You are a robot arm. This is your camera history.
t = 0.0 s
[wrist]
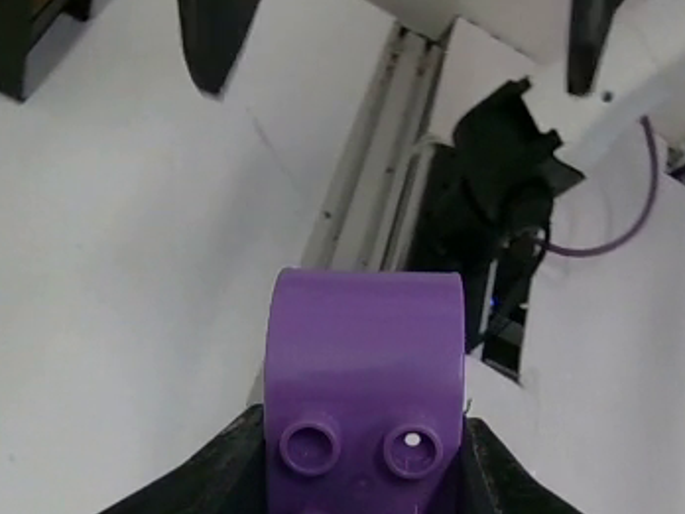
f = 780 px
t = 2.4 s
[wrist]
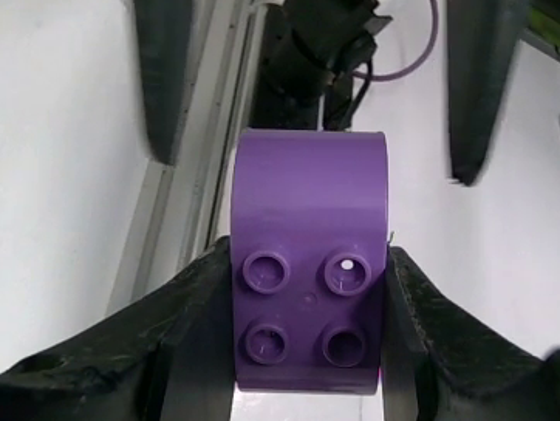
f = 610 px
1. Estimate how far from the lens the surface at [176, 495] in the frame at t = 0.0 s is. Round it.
Roughly 10 cm.
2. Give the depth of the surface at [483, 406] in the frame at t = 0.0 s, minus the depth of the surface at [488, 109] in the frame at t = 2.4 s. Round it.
44 cm.
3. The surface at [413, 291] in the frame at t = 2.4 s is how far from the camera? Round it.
Roughly 11 cm.
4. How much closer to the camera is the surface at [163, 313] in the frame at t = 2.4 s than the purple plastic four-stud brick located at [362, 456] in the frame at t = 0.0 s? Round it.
2 cm.
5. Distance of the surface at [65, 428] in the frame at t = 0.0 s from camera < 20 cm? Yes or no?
No.
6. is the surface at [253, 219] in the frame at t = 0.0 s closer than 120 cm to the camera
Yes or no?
Yes.
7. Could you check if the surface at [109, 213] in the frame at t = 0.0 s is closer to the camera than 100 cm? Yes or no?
Yes.
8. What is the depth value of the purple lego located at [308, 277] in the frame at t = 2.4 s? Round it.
Roughly 13 cm.
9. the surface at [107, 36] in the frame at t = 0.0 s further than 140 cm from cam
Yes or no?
No.
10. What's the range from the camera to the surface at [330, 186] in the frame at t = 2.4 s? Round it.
Roughly 12 cm.
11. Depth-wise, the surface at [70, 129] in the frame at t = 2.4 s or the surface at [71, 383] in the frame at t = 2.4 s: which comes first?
The surface at [71, 383] in the frame at t = 2.4 s.
